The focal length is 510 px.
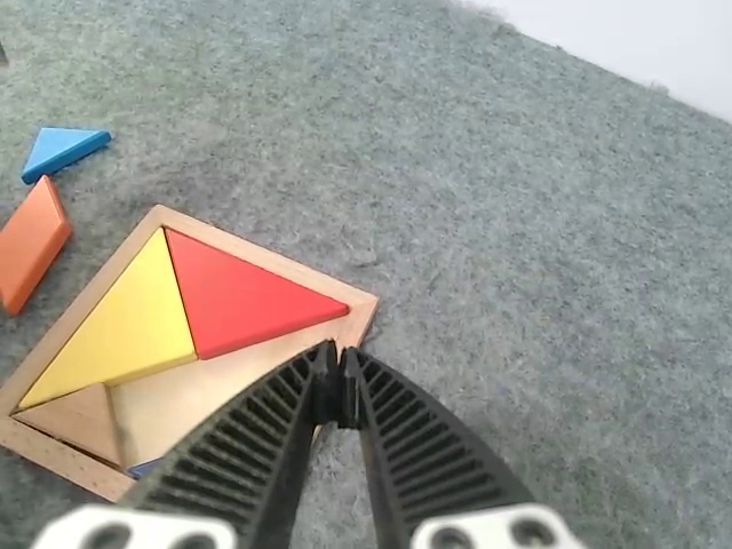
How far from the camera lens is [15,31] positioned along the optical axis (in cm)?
31.6

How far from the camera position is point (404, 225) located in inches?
10.88

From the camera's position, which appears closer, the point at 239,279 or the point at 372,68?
the point at 239,279

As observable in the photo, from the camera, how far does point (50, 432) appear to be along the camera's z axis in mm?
200

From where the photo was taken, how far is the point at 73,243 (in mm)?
249

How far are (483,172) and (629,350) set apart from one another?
0.124 meters

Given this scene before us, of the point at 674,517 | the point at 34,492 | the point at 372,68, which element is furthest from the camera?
the point at 372,68

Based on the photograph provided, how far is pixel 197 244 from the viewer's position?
24.7 centimetres

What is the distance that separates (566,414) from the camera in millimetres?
235

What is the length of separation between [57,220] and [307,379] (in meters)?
0.190

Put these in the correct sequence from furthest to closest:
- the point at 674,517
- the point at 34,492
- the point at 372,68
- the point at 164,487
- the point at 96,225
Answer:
the point at 372,68, the point at 96,225, the point at 674,517, the point at 34,492, the point at 164,487

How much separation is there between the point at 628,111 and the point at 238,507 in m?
0.349

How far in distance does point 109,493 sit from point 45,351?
67 millimetres

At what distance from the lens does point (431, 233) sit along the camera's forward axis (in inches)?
10.86

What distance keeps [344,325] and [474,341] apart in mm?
63

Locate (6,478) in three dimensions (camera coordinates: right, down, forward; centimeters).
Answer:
(-14.3, 7.8, 19.7)

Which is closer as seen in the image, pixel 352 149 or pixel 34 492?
pixel 34 492

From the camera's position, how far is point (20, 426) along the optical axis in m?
0.199

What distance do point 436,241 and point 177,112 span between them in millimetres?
166

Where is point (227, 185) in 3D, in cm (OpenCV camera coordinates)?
(-8.0, -4.8, 27.6)

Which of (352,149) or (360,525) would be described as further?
(352,149)

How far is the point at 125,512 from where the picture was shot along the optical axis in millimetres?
75

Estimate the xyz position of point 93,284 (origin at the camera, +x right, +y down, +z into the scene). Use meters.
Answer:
(-0.128, 0.004, 0.233)
